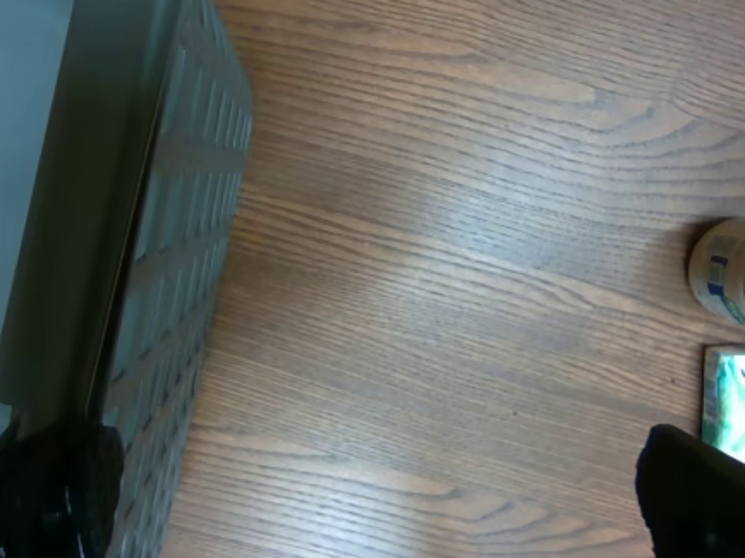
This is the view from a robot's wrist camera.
Tell me the sideways distance I'd have to cover to line up with the grey plastic basket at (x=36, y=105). Report lengths in cm.
For the grey plastic basket: 21.4 centimetres left.

How far ahead of the fingertips is the grey plastic basket, measured along the gripper's pointing direction? Report lengths in cm.
28.5 centimetres ahead.

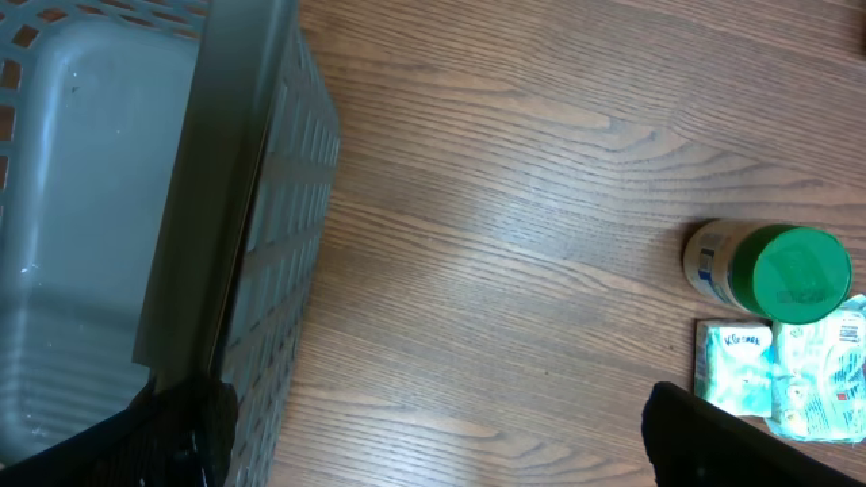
Tell me the sideways distance I'd have to cover to line up with the bottle. Report lengths in cm.
For the bottle: 22.2 centimetres right.

How far ahead of the fingertips is the grey plastic basket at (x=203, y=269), measured along the gripper's pointing direction? Report lengths in cm.
1.5 centimetres ahead.

